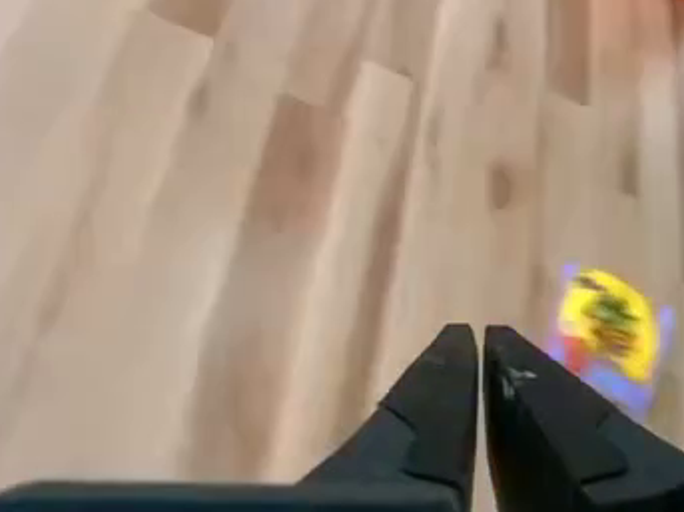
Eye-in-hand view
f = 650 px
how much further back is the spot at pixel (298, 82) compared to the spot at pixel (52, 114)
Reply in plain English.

Depth difference is 2.1 inches.

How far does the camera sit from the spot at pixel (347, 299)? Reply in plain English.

13.8 inches or so.

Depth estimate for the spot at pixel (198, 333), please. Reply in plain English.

It's roughly 12.6 inches from the lens.

